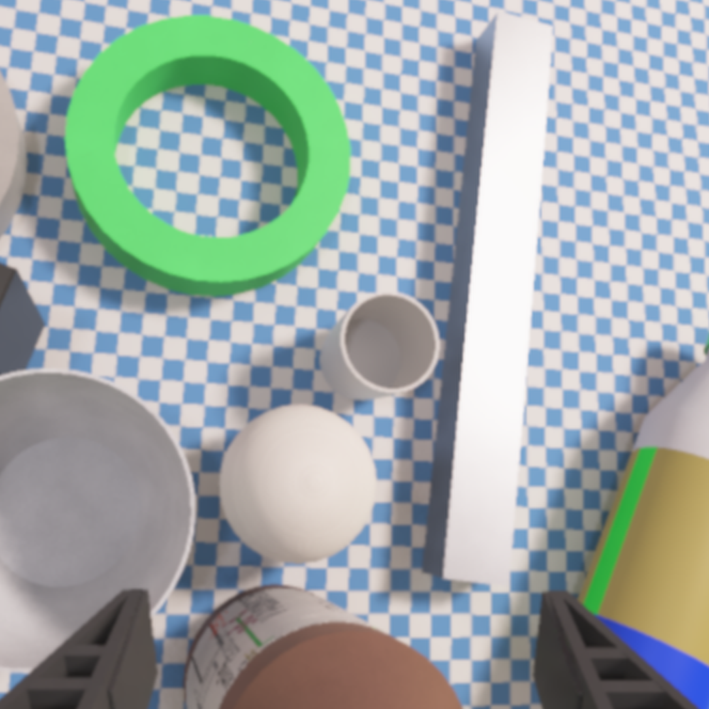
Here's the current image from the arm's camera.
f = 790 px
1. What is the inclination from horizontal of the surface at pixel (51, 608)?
Approximately 73 deg
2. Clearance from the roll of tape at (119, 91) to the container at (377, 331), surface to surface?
Approximately 1.1 inches
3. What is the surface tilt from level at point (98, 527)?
Approximately 0 deg
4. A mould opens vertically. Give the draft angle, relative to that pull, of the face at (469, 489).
Approximately 90 deg
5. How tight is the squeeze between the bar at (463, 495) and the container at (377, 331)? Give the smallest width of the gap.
Approximately 0.8 inches
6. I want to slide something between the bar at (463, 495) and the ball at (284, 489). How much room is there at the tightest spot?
Approximately 1.3 inches
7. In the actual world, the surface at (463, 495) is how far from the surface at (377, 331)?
Approximately 2.9 inches
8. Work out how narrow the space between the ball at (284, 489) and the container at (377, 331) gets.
Approximately 0.5 inches
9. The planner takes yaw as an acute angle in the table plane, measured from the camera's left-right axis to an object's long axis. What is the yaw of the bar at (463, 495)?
Approximately 83 deg
